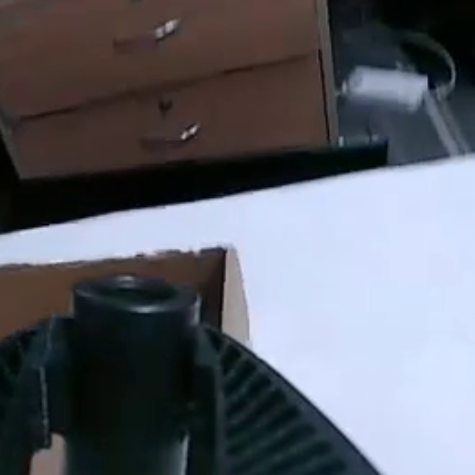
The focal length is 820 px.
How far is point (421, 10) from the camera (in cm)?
154.2
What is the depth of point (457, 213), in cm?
41.9
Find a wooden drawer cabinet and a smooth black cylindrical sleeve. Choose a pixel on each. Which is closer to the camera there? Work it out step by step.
Wooden drawer cabinet: at (137, 24), depth ~ 99.2 cm
Smooth black cylindrical sleeve: at (128, 415), depth ~ 12.6 cm
Depths: 12.6 < 99.2
Closer: smooth black cylindrical sleeve
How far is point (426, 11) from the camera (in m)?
1.54
